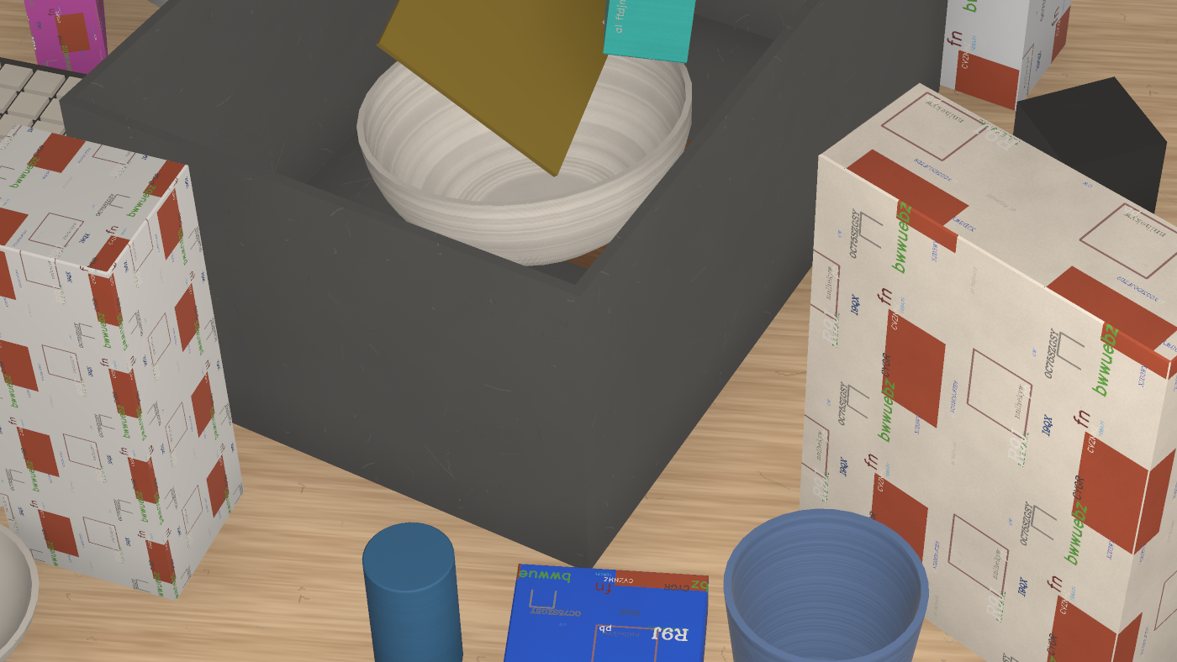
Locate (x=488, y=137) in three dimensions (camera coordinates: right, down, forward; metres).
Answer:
(-0.049, -0.095, 1.264)

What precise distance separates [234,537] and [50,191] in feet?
0.676

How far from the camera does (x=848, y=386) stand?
3.525 feet

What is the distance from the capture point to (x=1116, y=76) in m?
1.387

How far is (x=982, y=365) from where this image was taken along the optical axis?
39.43 inches

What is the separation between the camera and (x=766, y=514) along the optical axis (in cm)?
117.1

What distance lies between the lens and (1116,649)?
3.406 ft

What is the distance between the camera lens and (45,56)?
1.392 metres

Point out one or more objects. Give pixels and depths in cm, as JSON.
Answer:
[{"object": "tile", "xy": [507, 64], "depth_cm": 120.1}, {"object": "cylinder", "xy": [413, 595], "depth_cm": 105.8}]

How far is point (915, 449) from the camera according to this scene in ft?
3.489

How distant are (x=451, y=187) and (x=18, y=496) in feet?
0.849

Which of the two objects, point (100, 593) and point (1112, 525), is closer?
point (1112, 525)

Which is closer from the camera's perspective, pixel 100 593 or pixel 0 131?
pixel 100 593

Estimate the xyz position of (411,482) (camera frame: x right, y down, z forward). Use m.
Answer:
(-0.080, 0.069, 1.174)

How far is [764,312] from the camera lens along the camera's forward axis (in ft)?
4.085

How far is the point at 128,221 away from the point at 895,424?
321 mm

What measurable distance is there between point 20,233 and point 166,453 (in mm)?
126

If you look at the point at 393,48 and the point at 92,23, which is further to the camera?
the point at 92,23
